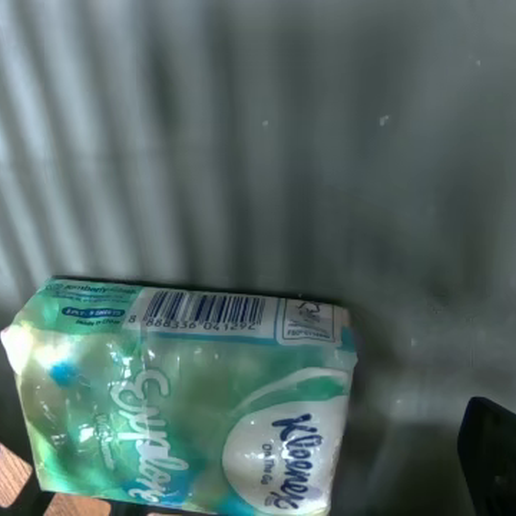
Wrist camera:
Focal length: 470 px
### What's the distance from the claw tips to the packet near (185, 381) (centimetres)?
1.2 cm

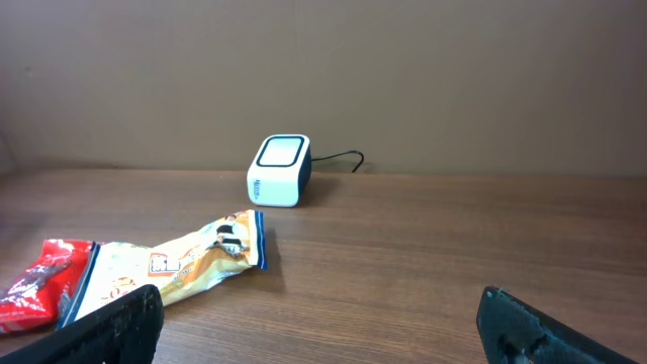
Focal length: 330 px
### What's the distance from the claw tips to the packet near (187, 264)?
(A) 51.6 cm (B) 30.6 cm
(B)

